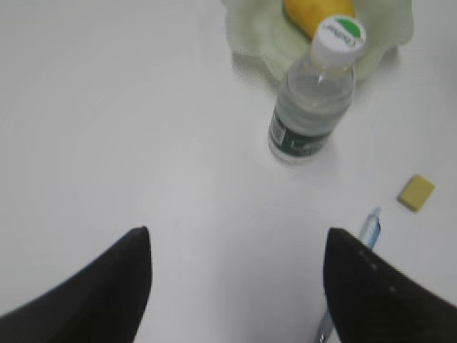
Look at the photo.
Prompt: The eraser @ [416, 193] on the left side of the tool? (yes/no)
Response: No.

Prompt: What's the move from fingertips to the bottle @ [310, 107], per gripper axis? Roughly is fine. Say it as you would aloud.
Response: Right by sixty millimetres, up by thirteen millimetres, forward by one hundred sixty-five millimetres.

